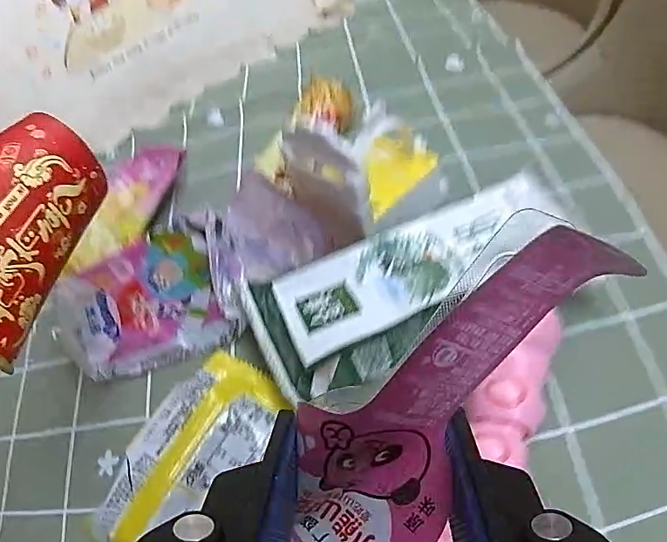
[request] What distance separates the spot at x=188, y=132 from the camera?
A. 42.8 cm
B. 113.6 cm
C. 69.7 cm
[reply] A
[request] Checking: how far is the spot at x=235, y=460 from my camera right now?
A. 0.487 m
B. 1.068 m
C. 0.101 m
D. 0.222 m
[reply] D
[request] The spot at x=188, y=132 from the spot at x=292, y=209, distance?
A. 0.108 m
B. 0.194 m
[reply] B
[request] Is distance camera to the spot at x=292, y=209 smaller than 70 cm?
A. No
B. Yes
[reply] B
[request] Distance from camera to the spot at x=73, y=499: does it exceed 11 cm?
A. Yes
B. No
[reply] A
